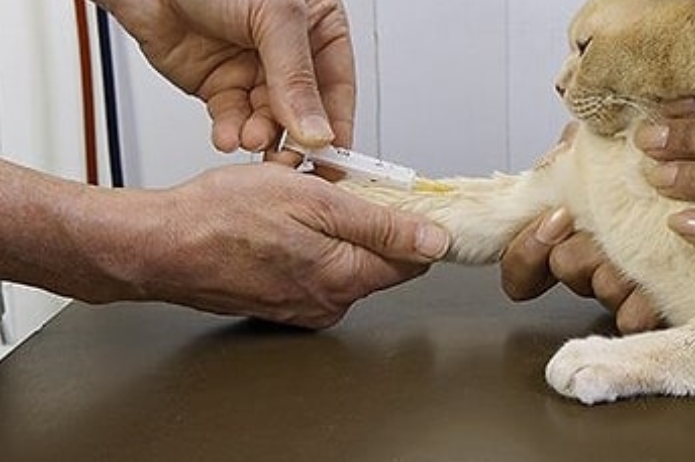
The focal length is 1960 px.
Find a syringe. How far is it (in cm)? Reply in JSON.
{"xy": [354, 164], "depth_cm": 80.0}
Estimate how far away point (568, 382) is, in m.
0.69
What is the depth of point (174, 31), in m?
0.85
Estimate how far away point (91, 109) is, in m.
1.18
